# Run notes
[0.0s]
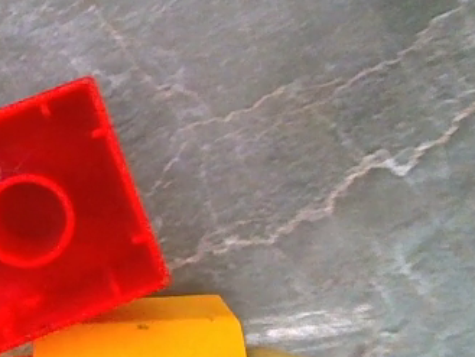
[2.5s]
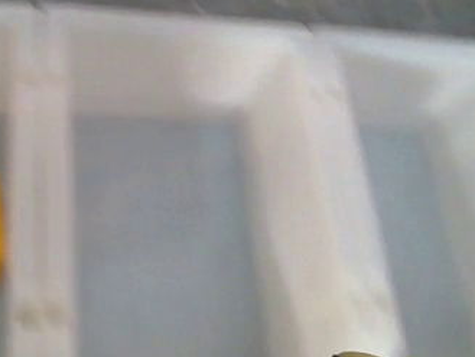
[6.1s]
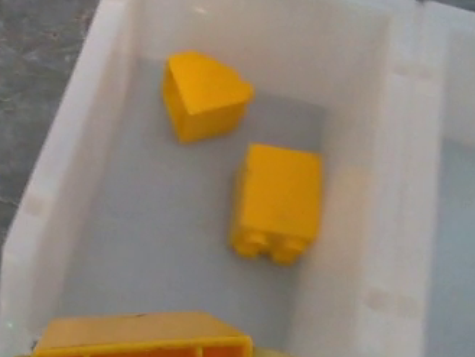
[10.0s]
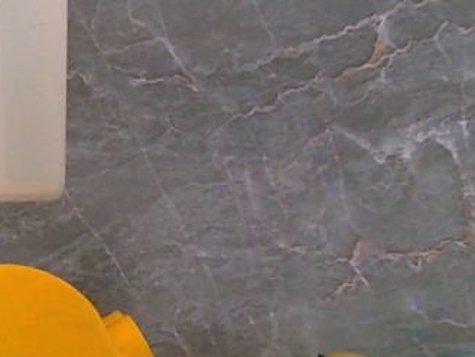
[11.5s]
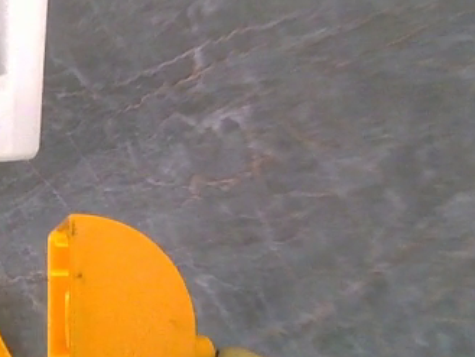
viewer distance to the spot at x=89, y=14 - 226mm
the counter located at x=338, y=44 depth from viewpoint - 285mm
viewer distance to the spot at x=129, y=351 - 81mm
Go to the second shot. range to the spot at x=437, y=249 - 341mm
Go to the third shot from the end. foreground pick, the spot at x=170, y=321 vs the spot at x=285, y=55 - the spot at x=170, y=321
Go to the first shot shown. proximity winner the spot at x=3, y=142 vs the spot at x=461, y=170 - the spot at x=3, y=142
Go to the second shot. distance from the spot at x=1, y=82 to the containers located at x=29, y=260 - 104mm
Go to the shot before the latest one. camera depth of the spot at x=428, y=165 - 144mm
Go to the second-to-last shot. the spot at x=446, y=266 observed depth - 141mm
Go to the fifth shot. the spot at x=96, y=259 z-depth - 85mm
